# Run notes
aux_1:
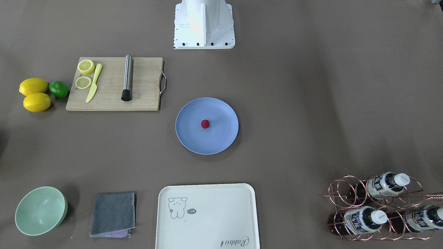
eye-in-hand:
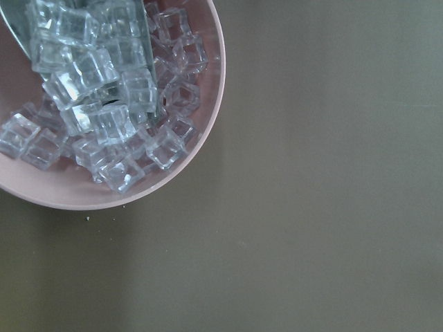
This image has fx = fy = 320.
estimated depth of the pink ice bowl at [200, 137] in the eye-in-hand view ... 22 cm.
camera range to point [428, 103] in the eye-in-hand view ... 32 cm.
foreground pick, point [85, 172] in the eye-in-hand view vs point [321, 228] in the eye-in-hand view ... Point [85, 172] in the eye-in-hand view.
